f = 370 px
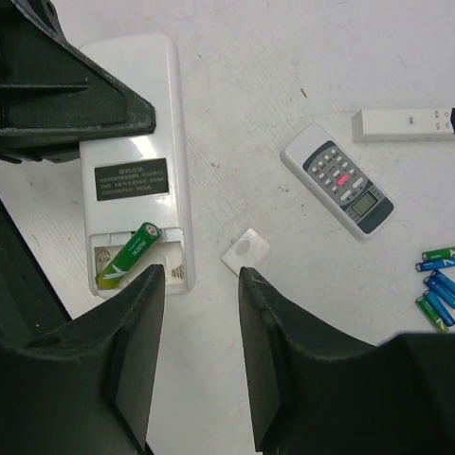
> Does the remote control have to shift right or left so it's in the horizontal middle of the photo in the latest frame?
left
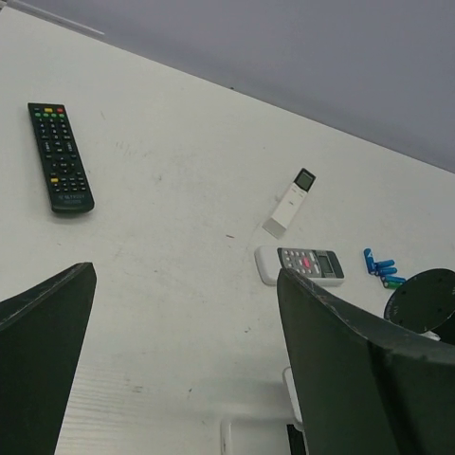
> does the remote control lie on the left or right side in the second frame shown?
left
